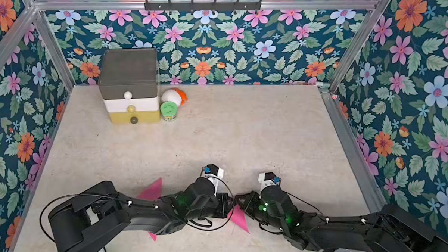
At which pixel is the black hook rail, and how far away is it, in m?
(170, 6), 0.931 m
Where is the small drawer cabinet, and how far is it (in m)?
(128, 89), 0.956 m
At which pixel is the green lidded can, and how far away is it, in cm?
(169, 110), 107.0 cm
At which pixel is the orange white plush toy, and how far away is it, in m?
(172, 94), 1.119 m
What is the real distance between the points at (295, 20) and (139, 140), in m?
0.74
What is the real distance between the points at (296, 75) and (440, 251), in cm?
87.3
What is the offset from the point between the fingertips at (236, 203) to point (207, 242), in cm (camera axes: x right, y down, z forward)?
-9.1, 11.3, -1.4
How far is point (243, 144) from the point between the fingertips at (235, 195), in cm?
22.1
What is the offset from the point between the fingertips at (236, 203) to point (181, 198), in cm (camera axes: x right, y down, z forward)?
-16.5, -6.1, -14.5
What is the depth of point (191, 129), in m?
1.08
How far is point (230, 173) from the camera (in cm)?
96.0
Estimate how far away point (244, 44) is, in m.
1.11
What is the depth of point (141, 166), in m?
0.98
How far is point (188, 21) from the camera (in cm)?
102.5
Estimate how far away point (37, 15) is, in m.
0.96
